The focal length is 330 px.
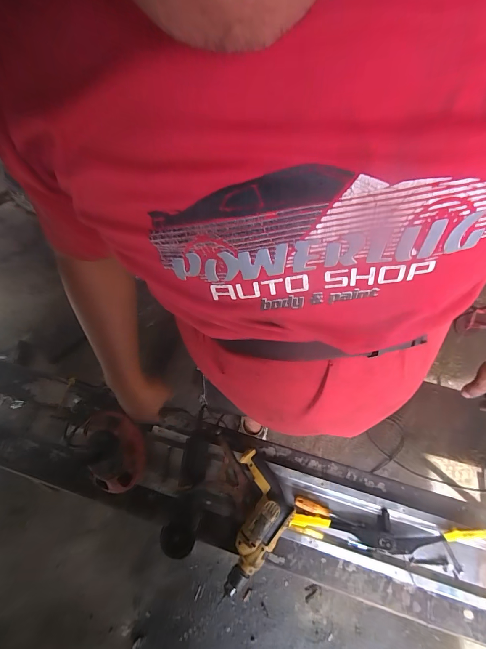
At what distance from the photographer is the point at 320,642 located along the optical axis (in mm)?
1082

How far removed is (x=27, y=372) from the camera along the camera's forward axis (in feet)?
4.641

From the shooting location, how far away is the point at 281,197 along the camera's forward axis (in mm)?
194

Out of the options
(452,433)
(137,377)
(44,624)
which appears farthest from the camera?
(452,433)

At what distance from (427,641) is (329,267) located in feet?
4.885

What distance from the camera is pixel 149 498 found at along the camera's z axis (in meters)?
0.849

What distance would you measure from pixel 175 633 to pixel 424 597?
830 mm

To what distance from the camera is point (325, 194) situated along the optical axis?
19.0 cm

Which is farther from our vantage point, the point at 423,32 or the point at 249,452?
the point at 249,452

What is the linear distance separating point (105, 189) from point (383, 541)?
2.969 feet

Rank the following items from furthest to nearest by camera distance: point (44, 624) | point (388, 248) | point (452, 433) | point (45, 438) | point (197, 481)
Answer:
point (452, 433)
point (44, 624)
point (45, 438)
point (197, 481)
point (388, 248)

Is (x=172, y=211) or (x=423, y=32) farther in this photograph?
(x=172, y=211)

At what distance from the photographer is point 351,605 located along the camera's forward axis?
1117 mm

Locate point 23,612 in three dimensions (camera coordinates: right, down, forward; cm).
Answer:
(-74.4, 97.5, 110.6)

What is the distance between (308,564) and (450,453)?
867mm

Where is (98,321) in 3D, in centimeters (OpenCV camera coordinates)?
(-21.6, -0.5, 48.8)

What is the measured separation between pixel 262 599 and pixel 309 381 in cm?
122.0

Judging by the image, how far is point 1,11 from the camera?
177mm

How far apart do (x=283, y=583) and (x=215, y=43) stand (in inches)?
57.53

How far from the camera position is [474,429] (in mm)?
1353

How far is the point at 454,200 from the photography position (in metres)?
0.186

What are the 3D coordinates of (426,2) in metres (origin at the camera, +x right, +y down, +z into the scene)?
(0.075, -0.132, 0.134)
